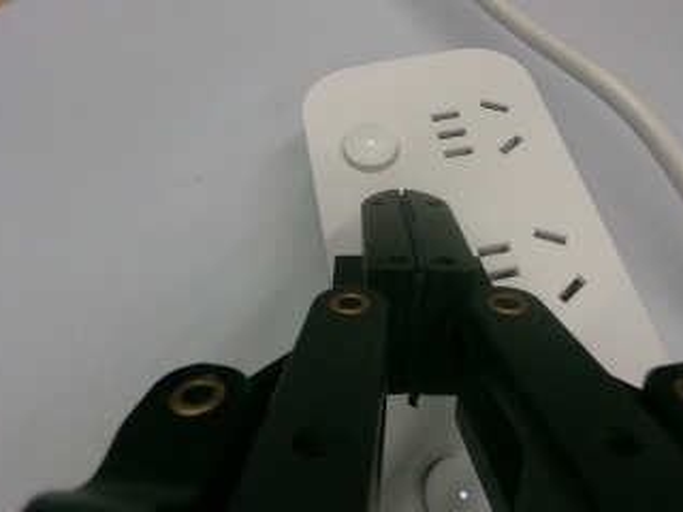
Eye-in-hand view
Straight-line distance, the point at (370, 257) to the point at (549, 282)? Answer in cm. Use a full sentence. The Euclidean distance from the point at (370, 257) to the point at (549, 282) measures 5.0 cm.
Distance of the point at (269, 45) from camera < 8.6 cm? (yes/no) No.
Check which of the point at (370, 257) and the point at (13, 118) is farther from the camera. Use a full sentence. Out of the point at (370, 257) and the point at (13, 118), the one further from the camera is the point at (13, 118).
How far is the point at (73, 139) from where the picture was taken? Answer in cm. Use a full sentence. The camera sees the point at (73, 139) at a depth of 18.2 cm.
how far is the point at (395, 45) from the point at (269, 45) in real life
Answer in cm. Use a full sentence. As the crow flies, the point at (269, 45) to the point at (395, 45) is 5.3 cm.
What's the camera depth reading for the point at (675, 212)? Answer in cm. Use a full sentence. The point at (675, 212) appears at a camera distance of 14.4 cm.
I want to know how far the point at (395, 45) is from the camera. Answer in cm. Tell me briefly. The depth of the point at (395, 45) is 19.1 cm.
